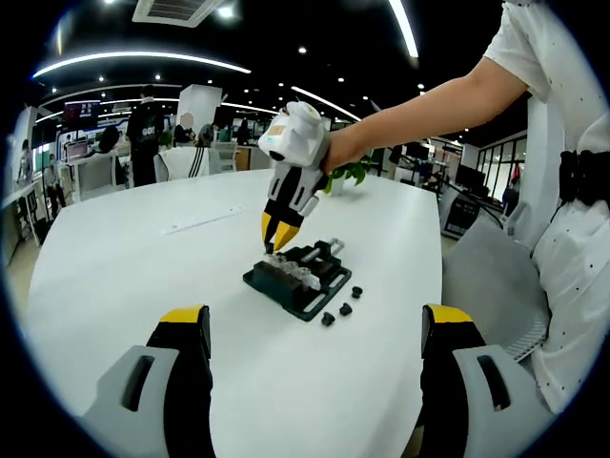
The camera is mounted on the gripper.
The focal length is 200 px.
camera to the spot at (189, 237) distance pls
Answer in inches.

approximately 16.1 in

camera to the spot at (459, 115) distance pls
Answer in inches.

approximately 7.4 in

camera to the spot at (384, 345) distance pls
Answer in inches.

approximately 8.7 in

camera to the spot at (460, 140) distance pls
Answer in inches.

approximately 168.7 in

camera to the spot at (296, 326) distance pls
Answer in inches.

approximately 9.6 in

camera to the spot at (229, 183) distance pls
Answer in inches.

approximately 36.9 in

